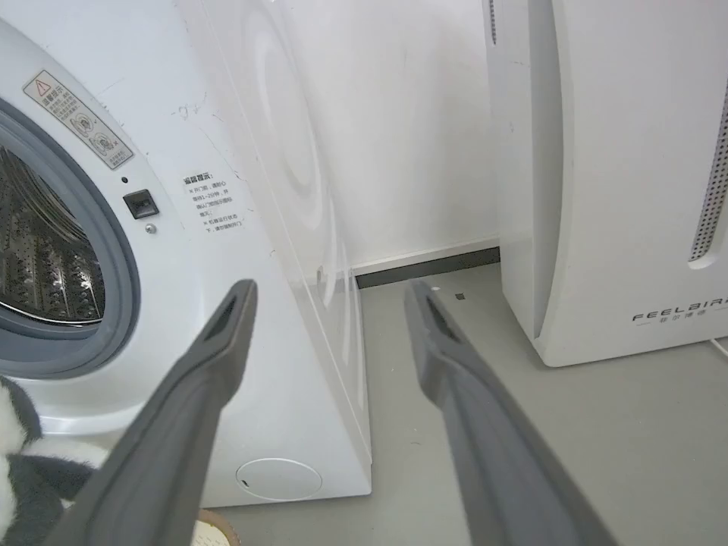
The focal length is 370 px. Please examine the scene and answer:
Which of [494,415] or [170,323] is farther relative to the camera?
[170,323]

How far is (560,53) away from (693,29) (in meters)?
0.115

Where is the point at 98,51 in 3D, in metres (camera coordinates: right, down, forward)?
(-0.166, -0.140, 0.213)

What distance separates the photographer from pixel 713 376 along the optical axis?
57.8 centimetres

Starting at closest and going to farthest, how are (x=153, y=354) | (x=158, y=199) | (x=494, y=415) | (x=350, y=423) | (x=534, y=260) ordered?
(x=494, y=415), (x=158, y=199), (x=153, y=354), (x=350, y=423), (x=534, y=260)

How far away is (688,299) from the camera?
0.556 meters

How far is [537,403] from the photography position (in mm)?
607

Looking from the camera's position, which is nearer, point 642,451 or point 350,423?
point 350,423

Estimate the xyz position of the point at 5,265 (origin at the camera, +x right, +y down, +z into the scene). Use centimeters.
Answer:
(-55.3, -1.2, 51.0)

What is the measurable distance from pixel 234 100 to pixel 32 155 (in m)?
0.164

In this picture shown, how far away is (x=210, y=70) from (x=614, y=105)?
39.1 cm

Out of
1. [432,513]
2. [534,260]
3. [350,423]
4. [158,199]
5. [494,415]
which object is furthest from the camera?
[534,260]

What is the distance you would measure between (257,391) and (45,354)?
26.8 cm

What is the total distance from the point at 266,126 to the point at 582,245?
405 millimetres

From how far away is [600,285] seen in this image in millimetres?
531

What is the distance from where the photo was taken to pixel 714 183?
45.1 centimetres

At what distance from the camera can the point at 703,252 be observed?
1.686 feet

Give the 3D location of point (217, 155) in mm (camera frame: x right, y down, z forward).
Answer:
(-103, -82, 252)

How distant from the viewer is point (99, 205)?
0.289 m

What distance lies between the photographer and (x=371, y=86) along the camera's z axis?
2.297ft

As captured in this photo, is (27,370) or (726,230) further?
(726,230)

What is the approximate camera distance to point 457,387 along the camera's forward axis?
0.082 metres

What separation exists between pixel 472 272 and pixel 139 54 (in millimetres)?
824
